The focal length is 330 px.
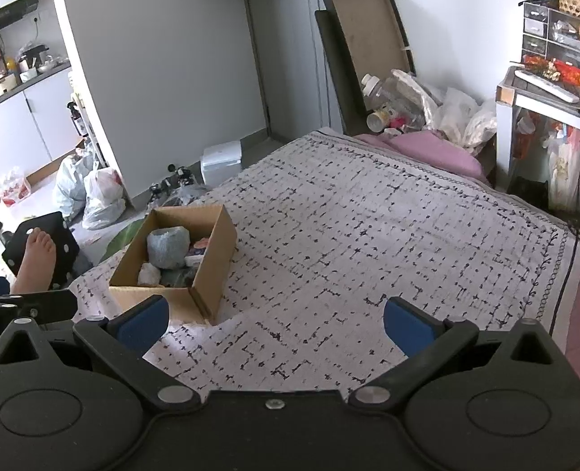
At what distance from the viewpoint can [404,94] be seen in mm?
886

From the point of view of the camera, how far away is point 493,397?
52 millimetres

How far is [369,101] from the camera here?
92.7cm

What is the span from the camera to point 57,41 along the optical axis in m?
1.919

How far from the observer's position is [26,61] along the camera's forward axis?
1693 mm

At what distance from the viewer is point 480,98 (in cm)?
93.2

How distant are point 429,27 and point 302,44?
2.151 ft

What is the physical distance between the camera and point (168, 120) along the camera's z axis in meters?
1.491

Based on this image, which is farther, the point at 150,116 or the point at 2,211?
the point at 2,211

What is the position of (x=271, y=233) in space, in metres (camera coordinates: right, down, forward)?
(-0.036, -0.004, 0.635)

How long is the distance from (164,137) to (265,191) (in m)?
1.037

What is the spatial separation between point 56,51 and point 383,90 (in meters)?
2.615

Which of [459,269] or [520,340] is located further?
[459,269]

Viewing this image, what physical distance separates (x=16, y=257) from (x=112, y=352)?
147.6 centimetres

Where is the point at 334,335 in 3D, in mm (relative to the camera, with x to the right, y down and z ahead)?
(62, 136, 441)

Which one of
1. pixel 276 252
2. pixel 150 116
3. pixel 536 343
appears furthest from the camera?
pixel 150 116

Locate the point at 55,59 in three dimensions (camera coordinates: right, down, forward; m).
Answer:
(-1.772, -1.323, 1.823)

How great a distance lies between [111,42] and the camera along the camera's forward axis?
1112 mm

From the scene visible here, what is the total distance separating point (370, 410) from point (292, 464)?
0.061ft

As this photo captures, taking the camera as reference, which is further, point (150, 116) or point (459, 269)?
point (150, 116)

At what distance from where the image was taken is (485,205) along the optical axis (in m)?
0.579

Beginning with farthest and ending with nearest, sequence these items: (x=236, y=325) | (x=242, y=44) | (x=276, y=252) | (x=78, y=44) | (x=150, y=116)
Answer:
(x=242, y=44) > (x=150, y=116) > (x=78, y=44) > (x=276, y=252) > (x=236, y=325)

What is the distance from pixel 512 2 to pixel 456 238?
781mm
